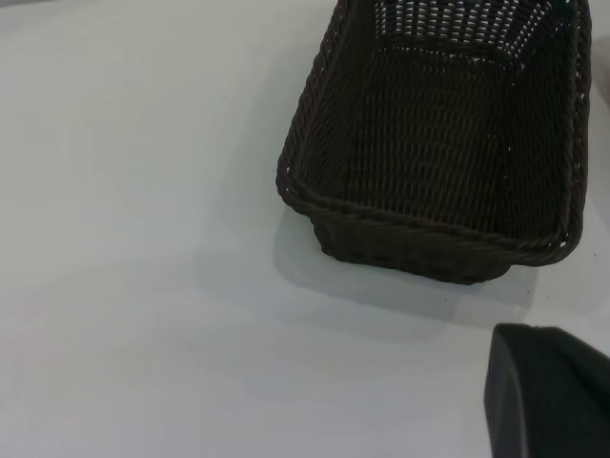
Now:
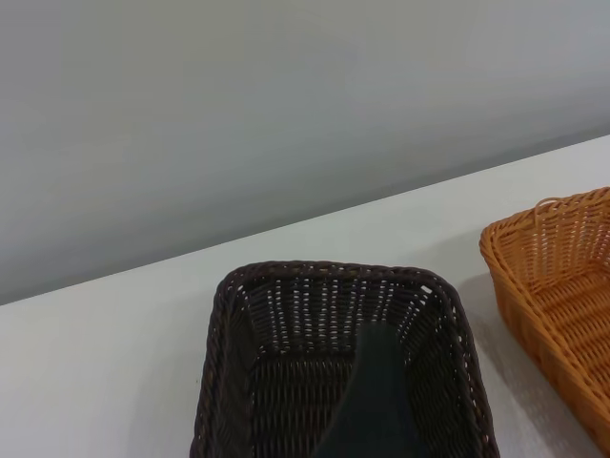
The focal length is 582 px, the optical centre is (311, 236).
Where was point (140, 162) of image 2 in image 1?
out of view
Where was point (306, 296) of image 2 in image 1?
out of view
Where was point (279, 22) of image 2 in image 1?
out of view
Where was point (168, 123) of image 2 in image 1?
out of view
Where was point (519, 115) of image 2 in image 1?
out of view
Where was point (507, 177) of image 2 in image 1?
out of view
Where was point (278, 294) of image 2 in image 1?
out of view
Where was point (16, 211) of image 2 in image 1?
out of view
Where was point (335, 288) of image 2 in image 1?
out of view
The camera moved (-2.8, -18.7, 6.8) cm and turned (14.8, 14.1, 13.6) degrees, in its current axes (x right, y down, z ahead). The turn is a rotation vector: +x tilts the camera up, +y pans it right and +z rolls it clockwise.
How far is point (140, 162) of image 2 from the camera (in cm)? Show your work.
Same point in image 1: out of view, so can't triangulate
Depth by eye: about 69.9 cm
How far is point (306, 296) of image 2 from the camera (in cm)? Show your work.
Same point in image 1: out of view, so can't triangulate
Depth by eye: about 57.2 cm
